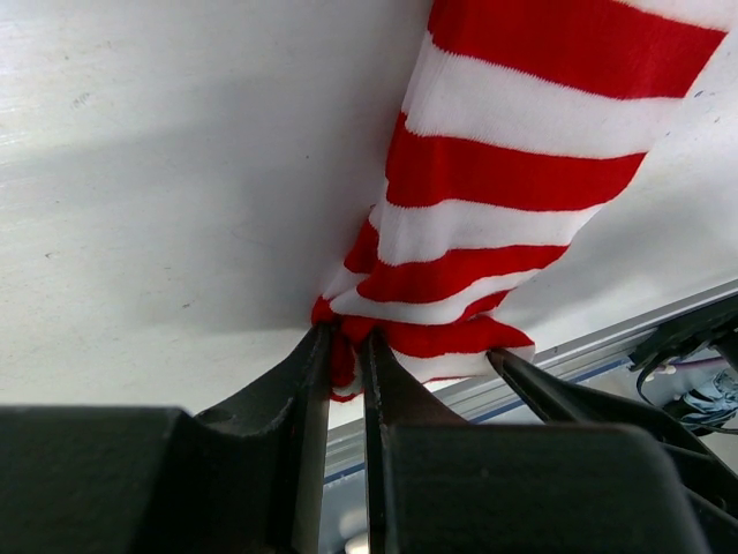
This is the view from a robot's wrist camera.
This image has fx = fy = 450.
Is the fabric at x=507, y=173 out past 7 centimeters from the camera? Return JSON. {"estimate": true}
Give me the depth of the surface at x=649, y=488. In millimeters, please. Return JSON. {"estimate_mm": 31}
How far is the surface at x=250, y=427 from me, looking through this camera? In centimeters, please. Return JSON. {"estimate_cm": 6.6}
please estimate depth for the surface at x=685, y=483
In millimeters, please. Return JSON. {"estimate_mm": 149}
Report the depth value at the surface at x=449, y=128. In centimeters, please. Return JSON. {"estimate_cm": 9.5}
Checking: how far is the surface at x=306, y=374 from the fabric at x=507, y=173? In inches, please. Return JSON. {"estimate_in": 2.6}
